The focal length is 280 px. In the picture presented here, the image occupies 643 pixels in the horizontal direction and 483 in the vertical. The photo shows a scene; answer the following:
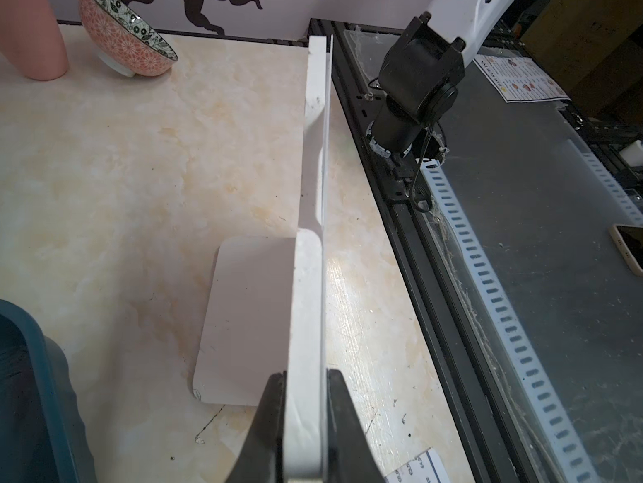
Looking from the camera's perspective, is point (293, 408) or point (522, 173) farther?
point (522, 173)

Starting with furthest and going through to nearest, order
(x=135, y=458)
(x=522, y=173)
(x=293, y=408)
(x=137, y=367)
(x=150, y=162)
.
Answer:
(x=522, y=173) > (x=150, y=162) > (x=137, y=367) > (x=135, y=458) > (x=293, y=408)

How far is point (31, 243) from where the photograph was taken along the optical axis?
0.812ft

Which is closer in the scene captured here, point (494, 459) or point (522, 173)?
point (494, 459)

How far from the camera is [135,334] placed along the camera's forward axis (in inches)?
9.48

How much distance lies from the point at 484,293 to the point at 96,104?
1.788ft

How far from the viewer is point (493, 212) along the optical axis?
434 mm

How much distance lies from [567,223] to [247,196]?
49.1cm

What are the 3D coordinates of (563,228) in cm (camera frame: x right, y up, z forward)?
(37.1, 2.0, 46.1)

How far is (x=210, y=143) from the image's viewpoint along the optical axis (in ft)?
1.172

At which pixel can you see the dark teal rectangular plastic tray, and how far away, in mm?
(30, 325), 169 mm

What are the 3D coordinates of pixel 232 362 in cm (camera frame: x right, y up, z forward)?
(-8.2, -10.2, 25.0)

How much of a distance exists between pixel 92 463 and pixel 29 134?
13.15 inches

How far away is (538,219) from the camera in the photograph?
454 mm

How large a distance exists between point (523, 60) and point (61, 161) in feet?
3.055

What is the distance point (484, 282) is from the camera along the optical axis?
37.2 cm

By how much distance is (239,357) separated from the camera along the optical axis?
9.98 inches

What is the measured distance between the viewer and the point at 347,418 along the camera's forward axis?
7.3cm
